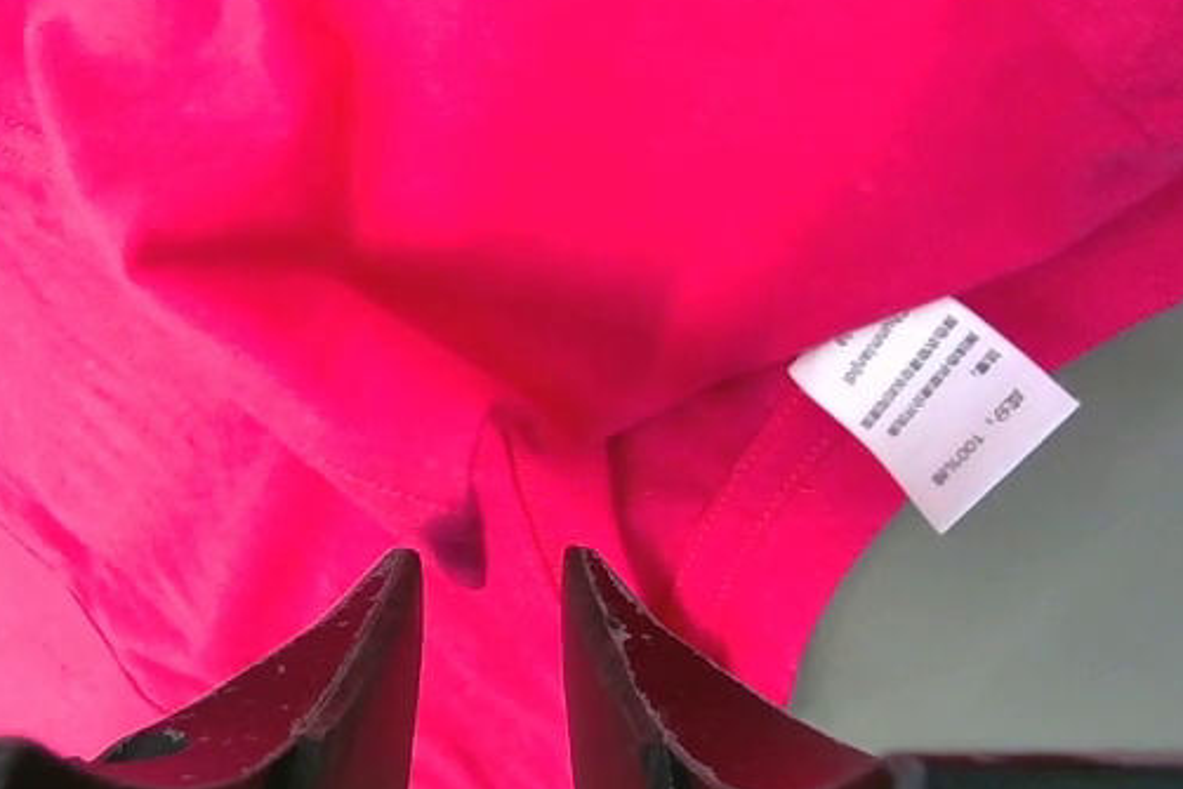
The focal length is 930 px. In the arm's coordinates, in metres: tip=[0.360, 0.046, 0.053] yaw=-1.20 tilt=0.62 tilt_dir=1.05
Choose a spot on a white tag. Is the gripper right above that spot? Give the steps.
White tag: pixel (932, 408)
Going straight down, the gripper lands at: (564, 486)
Error right in the image ≈ 0.060 m
Error up in the image ≈ 0.031 m
Image right, in the arm's axes = (cos(yaw), sin(yaw)) = (cos(-1.20), sin(-1.20)) = (0.362, -0.932)
Image up, in the arm's axes = (-sin(yaw), cos(yaw)) = (0.932, 0.362)
Move = error right × image right + error up × image up = 0.060 × (0.362, -0.932) + 0.031 × (0.932, 0.362) = (0.051, -0.045) m
Target = tip + move = (0.360, 0.046) + (0.051, -0.045) = (0.411, 0.001) m
Distance to move = √(0.051² + (-0.045)²) = 0.068 m
Lined up (within 0.02 m)? 0.068 ≥ 0.02, so no
